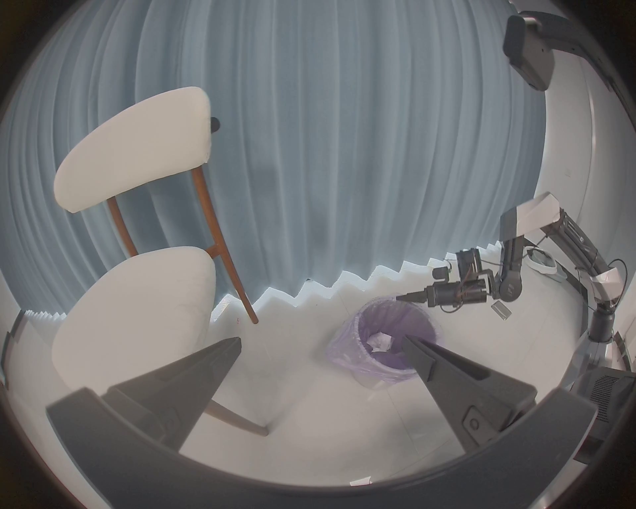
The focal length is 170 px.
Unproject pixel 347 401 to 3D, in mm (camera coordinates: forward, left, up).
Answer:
(426, -90, -456)

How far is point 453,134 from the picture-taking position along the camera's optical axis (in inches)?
21.50

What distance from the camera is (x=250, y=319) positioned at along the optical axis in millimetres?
645

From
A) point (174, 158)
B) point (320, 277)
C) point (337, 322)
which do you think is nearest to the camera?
point (174, 158)

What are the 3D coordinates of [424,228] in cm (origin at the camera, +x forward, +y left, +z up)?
(83.4, -57.5, 14.2)

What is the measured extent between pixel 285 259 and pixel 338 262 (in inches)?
9.91

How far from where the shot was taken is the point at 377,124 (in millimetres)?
493

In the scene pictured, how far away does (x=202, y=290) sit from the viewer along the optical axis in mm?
238

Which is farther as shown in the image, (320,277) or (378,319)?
(320,277)

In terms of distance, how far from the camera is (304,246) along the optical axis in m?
0.747

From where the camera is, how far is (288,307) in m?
0.752

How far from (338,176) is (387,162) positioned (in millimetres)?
192

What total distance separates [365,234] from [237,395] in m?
0.790

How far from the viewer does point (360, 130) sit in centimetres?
53.4

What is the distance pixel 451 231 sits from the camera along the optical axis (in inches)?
34.06

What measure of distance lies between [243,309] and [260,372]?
0.311 m

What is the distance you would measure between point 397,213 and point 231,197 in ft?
2.325

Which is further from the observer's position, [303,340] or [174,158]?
[303,340]

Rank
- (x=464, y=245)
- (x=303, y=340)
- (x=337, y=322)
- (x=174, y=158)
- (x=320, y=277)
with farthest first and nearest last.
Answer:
1. (x=464, y=245)
2. (x=320, y=277)
3. (x=337, y=322)
4. (x=303, y=340)
5. (x=174, y=158)

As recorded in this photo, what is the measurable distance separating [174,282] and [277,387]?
0.461m

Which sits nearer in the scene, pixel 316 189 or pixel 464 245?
pixel 316 189

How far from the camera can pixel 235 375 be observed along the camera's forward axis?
1.583 ft

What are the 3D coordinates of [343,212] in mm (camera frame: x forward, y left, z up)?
(659, -97, 164)
